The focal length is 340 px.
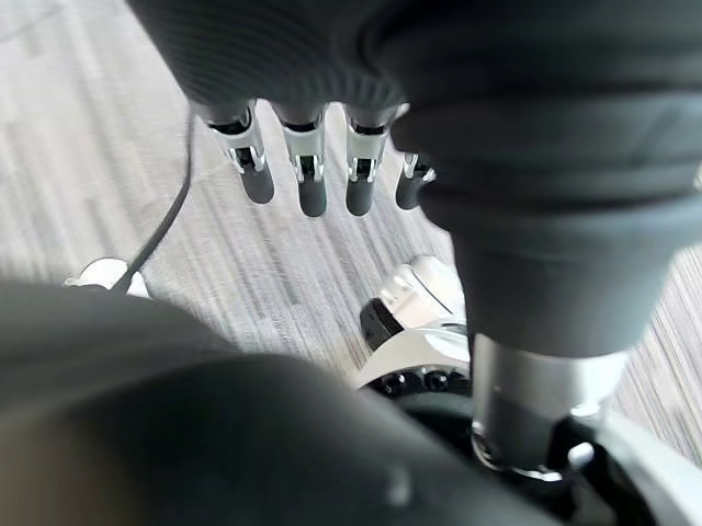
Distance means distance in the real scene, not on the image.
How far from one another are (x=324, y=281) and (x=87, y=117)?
52.8cm

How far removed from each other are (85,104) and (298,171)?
2.320 ft

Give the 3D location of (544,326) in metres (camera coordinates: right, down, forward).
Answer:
(0.039, 0.010, 0.073)

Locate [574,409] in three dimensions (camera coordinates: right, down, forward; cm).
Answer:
(5.3, 3.2, 8.5)

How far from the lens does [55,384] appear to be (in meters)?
0.086

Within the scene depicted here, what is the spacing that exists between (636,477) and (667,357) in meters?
0.627

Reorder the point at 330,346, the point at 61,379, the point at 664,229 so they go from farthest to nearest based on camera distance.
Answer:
the point at 330,346 > the point at 61,379 > the point at 664,229

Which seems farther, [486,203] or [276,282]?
[276,282]

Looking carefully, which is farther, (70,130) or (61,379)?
(70,130)

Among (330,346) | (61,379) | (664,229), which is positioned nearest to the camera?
(664,229)

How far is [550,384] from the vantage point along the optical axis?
8.1cm

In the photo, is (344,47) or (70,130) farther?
(70,130)

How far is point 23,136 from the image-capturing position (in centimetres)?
63.9

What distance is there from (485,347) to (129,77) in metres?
0.803

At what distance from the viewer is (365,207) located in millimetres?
202

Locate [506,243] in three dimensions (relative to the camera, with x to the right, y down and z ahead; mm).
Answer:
(28, -7, 66)

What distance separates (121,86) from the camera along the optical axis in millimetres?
629

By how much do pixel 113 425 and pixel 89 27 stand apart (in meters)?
0.890

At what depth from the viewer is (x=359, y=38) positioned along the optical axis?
6.6cm

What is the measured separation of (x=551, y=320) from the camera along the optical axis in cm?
7.2

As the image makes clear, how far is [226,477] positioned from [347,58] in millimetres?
84

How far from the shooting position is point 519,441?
96 millimetres

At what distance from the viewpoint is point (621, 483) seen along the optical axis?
9.7 centimetres
